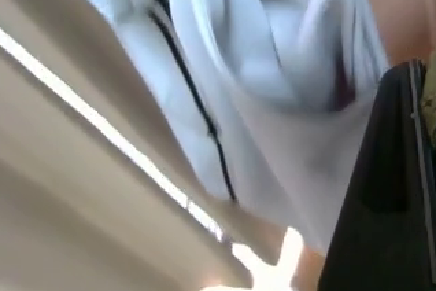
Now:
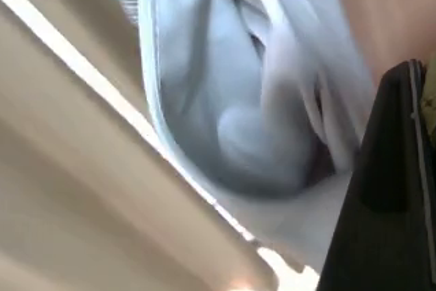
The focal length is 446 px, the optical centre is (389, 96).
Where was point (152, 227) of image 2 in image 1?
[123, 231]
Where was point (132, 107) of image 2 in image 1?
[96, 110]
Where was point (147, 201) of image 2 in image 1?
[116, 204]
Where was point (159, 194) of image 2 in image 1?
[128, 196]
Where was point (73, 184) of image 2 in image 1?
[37, 191]
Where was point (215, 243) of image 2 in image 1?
[188, 244]
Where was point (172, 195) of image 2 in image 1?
[141, 197]
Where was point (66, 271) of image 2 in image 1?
[34, 281]
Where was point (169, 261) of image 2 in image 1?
[141, 265]
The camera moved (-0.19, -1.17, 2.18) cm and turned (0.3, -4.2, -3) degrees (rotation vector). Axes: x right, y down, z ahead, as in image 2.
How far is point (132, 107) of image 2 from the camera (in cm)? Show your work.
Same point in image 1: (96, 110)
Lens distortion: small
With the camera's turn undone = (96, 110) rotated by (-0.3, 4.2, 3) degrees = (140, 98)
Parallax in y = 98 − 107 = -9 px, too small to triangulate
Estimated depth ≈ 56.1 cm
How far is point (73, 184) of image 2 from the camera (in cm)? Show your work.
Same point in image 1: (37, 191)
Lens distortion: too large to triangulate
Estimated depth ≈ 58.7 cm
